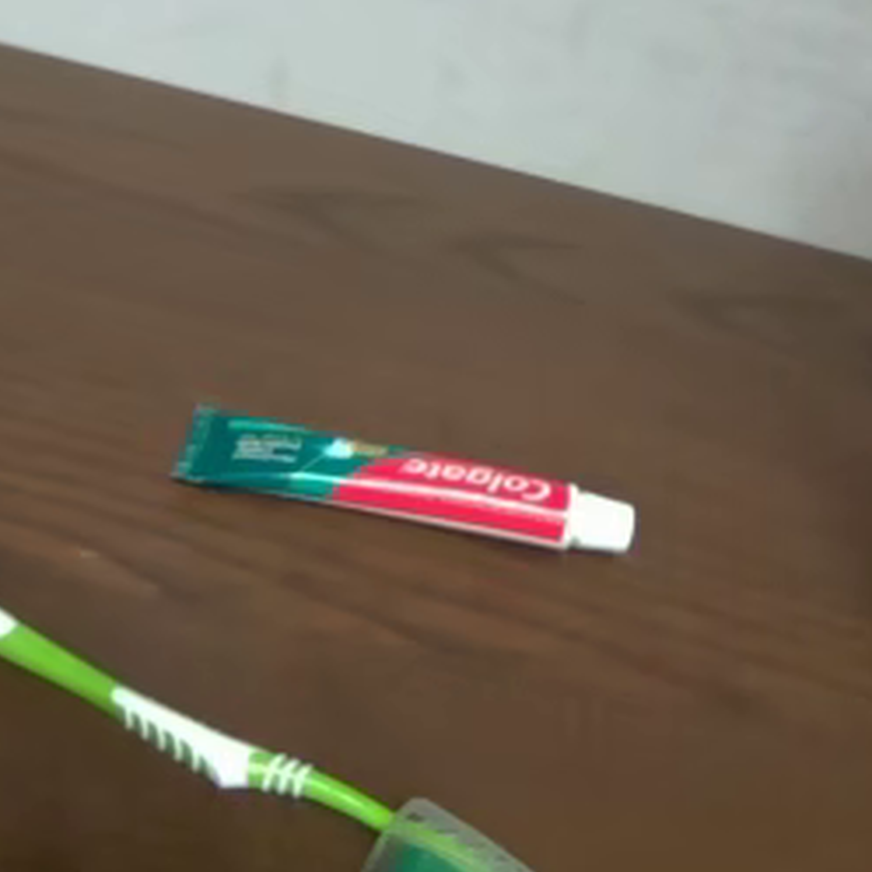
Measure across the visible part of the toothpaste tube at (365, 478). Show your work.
Physical size ≈ 14.6 cm
Edge pixels: (188, 442), (630, 534)
Size in pixels = √((630 − 188)² + (534 − 442)²) = 451 px
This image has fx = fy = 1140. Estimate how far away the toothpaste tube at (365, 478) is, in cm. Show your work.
Distance from the camera = focal length × physical size ÷ size in pixels = 1140 × 14.6 ÷ 451 = 36.9 cm
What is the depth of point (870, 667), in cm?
36.4
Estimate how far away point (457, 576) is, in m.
0.355
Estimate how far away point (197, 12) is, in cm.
59.0
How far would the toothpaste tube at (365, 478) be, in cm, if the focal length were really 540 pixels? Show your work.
Distance from the camera = focal length × physical size ÷ size in pixels = 540 × 14.6 ÷ 451 = 17.5 cm
